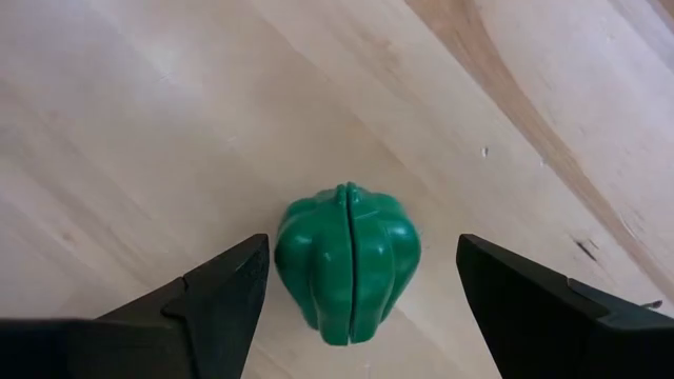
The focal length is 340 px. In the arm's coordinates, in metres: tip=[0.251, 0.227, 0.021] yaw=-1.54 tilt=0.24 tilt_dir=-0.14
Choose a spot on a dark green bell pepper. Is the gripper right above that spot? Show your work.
Dark green bell pepper: pixel (350, 261)
Spot straight below the gripper: (370, 251)
Error right in the picture ~ -0.007 m
Error up in the picture ~ -0.001 m
Picture right, in the arm's axes = (cos(yaw), sin(yaw)) = (cos(-1.54), sin(-1.54)) = (0.031, -1.000)
Picture up, in the arm's axes = (-sin(yaw), cos(yaw)) = (1.000, 0.031)
Move = error right * picture right + error up * picture up = -0.007 * (0.031, -1.000) + (-0.001) * (1.000, 0.031) = (-0.001, 0.007) m
Goal = tip + move = (0.251, 0.227) + (-0.001, 0.007) = (0.250, 0.234) m
Length of the move = sqrt((-0.001)**2 + 0.007**2) = 0.007 m
Lined up (within 0.02 m)? 0.007 < 0.02, so yes
